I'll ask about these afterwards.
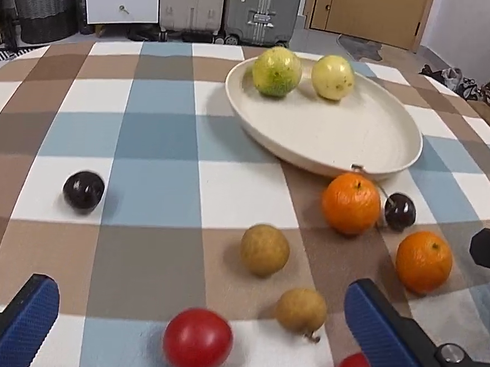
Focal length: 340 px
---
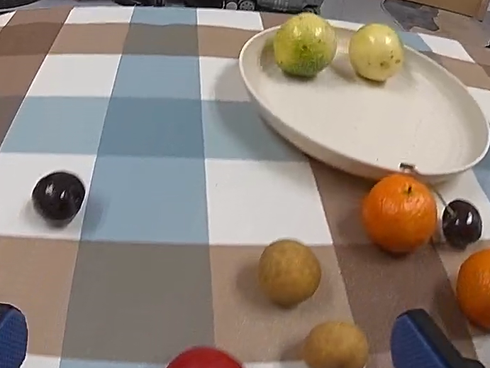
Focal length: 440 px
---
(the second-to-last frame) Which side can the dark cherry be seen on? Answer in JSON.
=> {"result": "left"}
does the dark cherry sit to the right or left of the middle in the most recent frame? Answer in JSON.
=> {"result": "left"}
